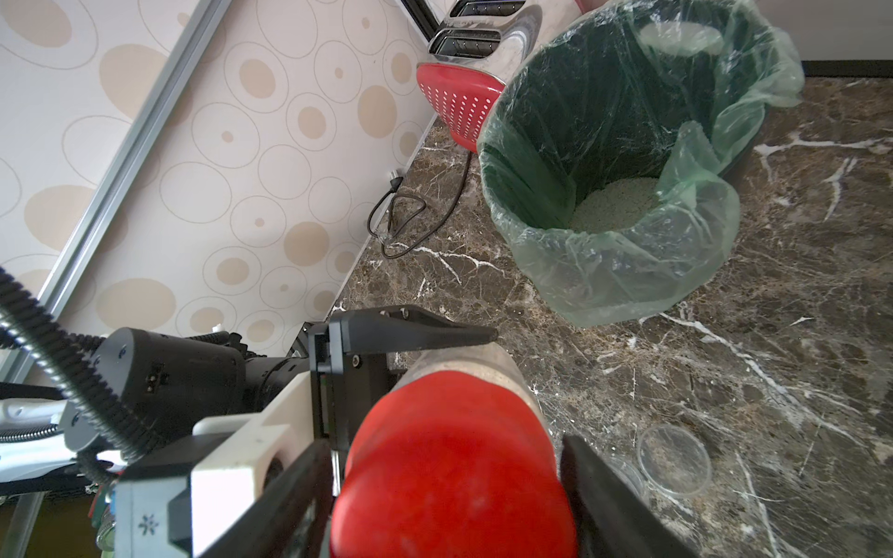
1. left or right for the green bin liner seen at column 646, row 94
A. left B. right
B
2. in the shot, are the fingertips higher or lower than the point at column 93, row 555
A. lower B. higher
B
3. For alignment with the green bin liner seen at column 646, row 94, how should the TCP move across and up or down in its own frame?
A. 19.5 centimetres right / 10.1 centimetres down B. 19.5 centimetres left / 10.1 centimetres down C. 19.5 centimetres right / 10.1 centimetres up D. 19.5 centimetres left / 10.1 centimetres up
C
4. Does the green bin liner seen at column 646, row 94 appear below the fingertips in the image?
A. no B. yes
A
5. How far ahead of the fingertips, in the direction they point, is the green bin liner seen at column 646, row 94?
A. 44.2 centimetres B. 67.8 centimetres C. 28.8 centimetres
C
